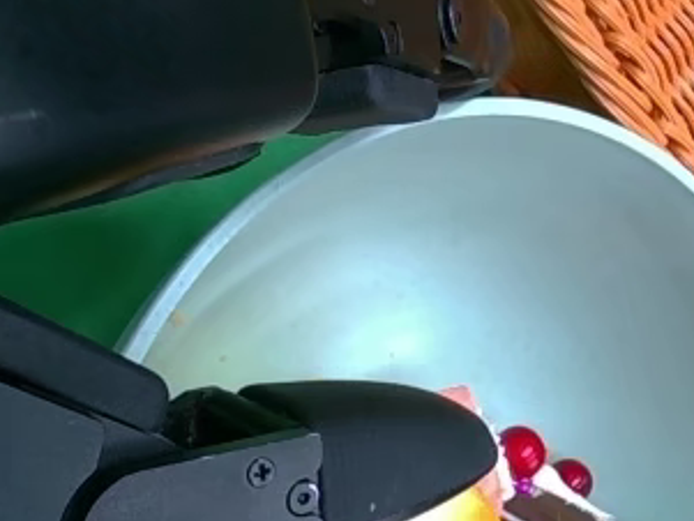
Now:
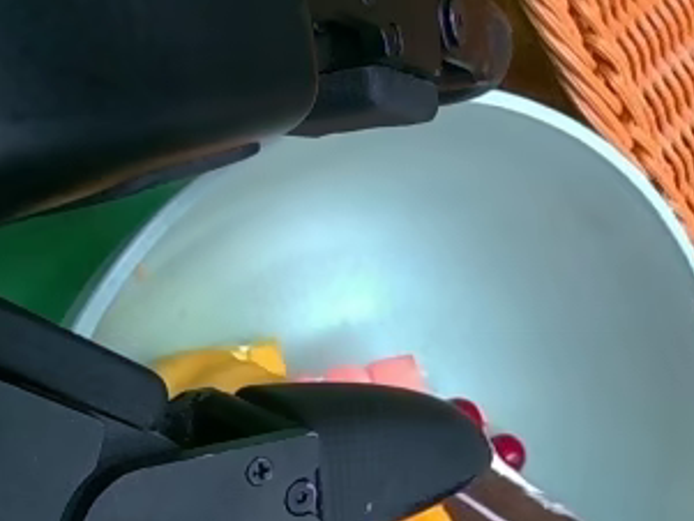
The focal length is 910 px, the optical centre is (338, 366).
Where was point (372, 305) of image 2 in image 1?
[420, 339]
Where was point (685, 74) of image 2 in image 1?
out of view
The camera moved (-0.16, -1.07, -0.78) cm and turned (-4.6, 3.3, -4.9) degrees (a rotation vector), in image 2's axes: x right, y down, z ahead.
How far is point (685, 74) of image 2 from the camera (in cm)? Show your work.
Same point in image 1: out of view, so can't triangulate
Estimated depth ≈ 34.1 cm
